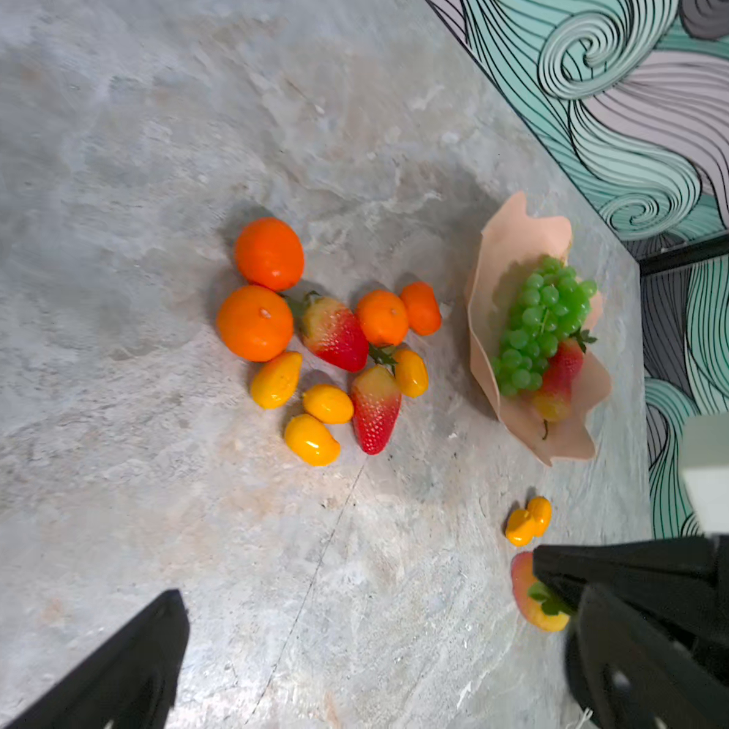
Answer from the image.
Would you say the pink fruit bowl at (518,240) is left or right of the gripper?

right

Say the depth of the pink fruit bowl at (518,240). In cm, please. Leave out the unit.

43.3

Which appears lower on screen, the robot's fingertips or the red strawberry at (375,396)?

the robot's fingertips

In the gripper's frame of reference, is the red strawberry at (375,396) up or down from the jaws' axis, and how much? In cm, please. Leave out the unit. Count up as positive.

-5.8

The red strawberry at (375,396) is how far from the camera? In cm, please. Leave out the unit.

29.2

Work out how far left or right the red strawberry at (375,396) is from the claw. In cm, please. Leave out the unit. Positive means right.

-0.4

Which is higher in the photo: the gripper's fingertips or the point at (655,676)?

the gripper's fingertips

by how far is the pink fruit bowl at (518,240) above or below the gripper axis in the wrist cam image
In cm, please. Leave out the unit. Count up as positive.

0.9

